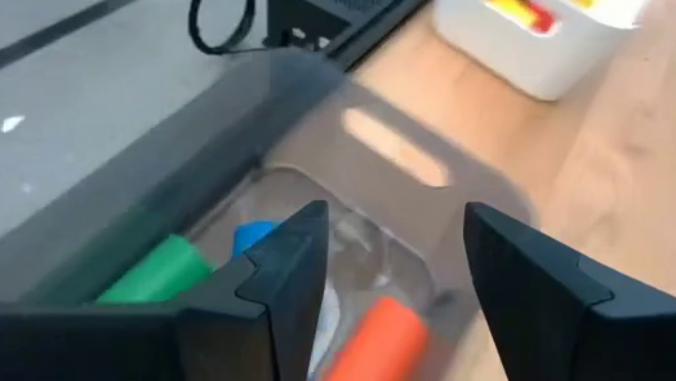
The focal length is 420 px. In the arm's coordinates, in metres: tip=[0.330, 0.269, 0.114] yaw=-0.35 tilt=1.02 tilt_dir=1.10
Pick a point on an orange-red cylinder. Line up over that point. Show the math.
Orange-red cylinder: at (382, 331)
Spot straight below the gripper: (335, 342)
Gap right in the picture ≈ 0.016 m
Gap up in the picture ≈ -0.003 m
Picture right, in the arm's axes = (cos(yaw), sin(yaw)) = (cos(-0.35), sin(-0.35)) = (0.939, -0.343)
Picture up, in the arm's axes = (-sin(yaw), cos(yaw)) = (0.343, 0.939)
Move = gap right × picture right + gap up × picture up = 0.016 × (0.939, -0.343) + (-0.003) × (0.343, 0.939) = (0.014, -0.008) m
Goal = tip + move = (0.330, 0.269) + (0.014, -0.008) = (0.344, 0.261) m
Distance to move = √(0.014² + (-0.008)²) = 0.016 m
Lined up before the move (within 0.02 m)? 0.016 < 0.02, so yes
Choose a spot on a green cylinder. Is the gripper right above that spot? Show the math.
Green cylinder: at (154, 275)
Spot straight below the gripper: (335, 342)
Gap right in the picture ≈ -0.080 m
Gap up in the picture ≈ 0.013 m
Picture right, in the arm's axes = (cos(yaw), sin(yaw)) = (cos(-0.35), sin(-0.35)) = (0.939, -0.343)
Picture up, in the arm's axes = (-sin(yaw), cos(yaw)) = (0.343, 0.939)
Move = gap right × picture right + gap up × picture up = -0.080 × (0.939, -0.343) + 0.013 × (0.343, 0.939) = (-0.071, 0.040) m
Goal = tip + move = (0.330, 0.269) + (-0.071, 0.040) = (0.259, 0.309) m
Distance to move = √((-0.071)² + 0.040²) = 0.081 m
Lined up (within 0.02 m)? 0.081 ≥ 0.02, so no
